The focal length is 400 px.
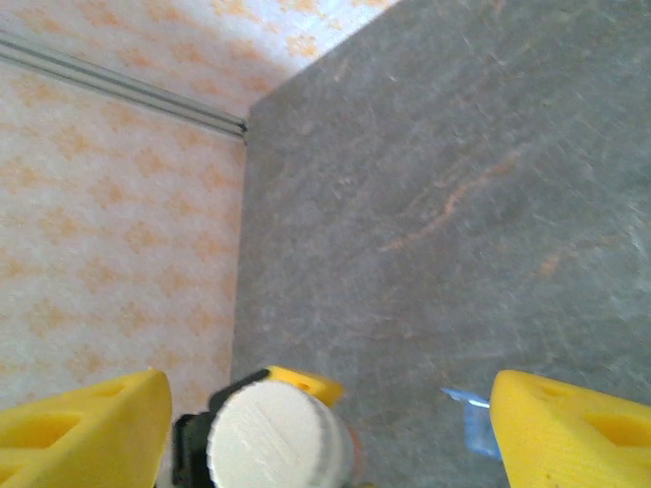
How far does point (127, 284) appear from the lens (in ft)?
2.26

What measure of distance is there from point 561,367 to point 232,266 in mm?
643

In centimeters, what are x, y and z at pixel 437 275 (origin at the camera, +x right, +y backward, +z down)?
(11.0, -40.4, 3.5)

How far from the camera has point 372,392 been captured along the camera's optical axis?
1.473 feet

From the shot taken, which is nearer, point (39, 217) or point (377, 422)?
point (377, 422)

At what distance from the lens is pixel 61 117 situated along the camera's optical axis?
25.57 inches

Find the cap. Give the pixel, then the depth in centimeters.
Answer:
[273,437], 13.3 centimeters

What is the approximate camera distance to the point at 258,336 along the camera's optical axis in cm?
64.9

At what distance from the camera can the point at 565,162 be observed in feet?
1.07

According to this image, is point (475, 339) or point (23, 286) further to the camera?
point (23, 286)

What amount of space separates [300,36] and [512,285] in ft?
1.50

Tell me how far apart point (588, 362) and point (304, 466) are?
0.857 ft

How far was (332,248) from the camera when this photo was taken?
0.54 meters

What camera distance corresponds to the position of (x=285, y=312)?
601 millimetres

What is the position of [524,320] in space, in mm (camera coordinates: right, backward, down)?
(164, -334, 68)

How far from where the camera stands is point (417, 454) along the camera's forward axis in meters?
0.39

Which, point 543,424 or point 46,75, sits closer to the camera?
point 543,424

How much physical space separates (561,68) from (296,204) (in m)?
0.39
